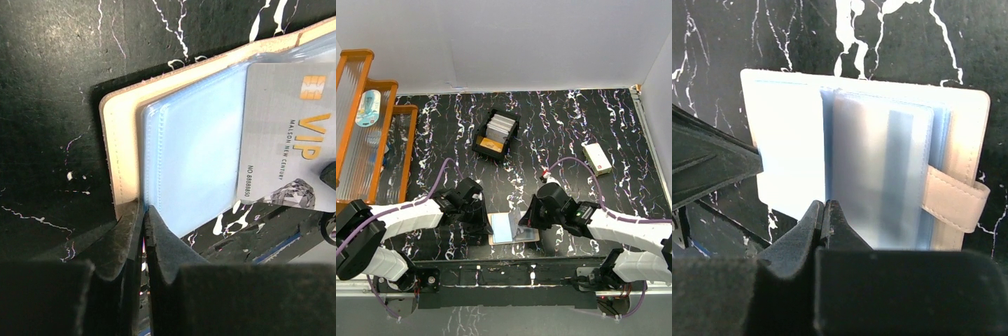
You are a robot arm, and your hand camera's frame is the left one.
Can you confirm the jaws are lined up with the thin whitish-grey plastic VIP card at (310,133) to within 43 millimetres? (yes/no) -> no
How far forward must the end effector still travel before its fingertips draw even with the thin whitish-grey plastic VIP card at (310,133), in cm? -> 2.1 centimetres
